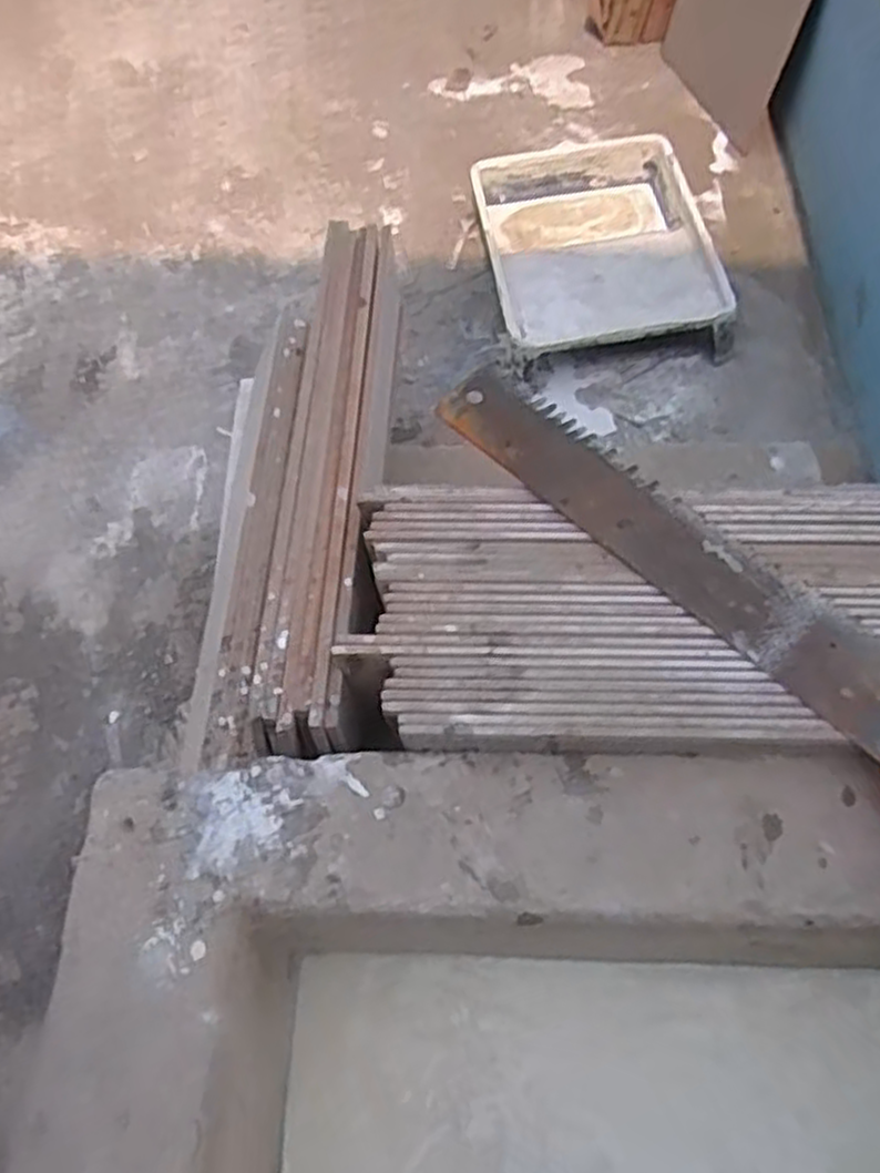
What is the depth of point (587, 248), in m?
1.119
